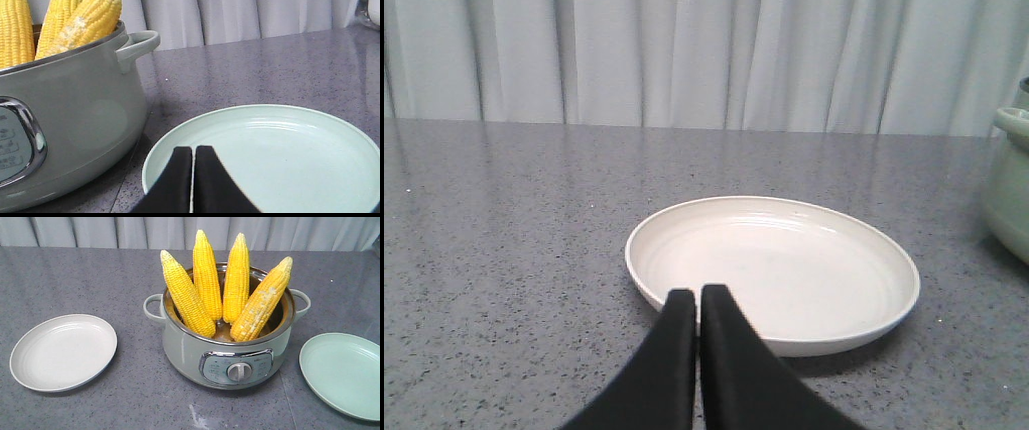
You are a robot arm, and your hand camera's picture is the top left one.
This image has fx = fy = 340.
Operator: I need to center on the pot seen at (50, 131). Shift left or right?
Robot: left
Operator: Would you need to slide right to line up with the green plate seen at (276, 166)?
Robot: Yes
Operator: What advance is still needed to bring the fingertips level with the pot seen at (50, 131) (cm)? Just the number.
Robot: 14.4
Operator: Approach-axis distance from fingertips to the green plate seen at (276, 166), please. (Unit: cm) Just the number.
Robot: 16.3
